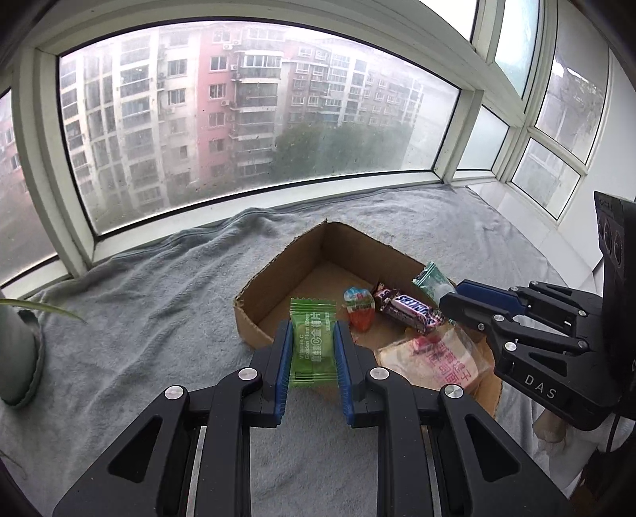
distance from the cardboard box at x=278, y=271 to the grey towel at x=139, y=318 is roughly 17 cm
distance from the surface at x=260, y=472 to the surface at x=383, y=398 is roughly 16 cm
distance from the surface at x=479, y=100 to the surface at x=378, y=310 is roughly 64 cm
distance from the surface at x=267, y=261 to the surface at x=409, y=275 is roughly 18 cm
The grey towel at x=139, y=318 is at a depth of 22 cm.
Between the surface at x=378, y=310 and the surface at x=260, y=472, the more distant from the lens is the surface at x=378, y=310.
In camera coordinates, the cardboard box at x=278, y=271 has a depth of 24 cm.
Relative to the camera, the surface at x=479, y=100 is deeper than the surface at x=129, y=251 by 16 cm.
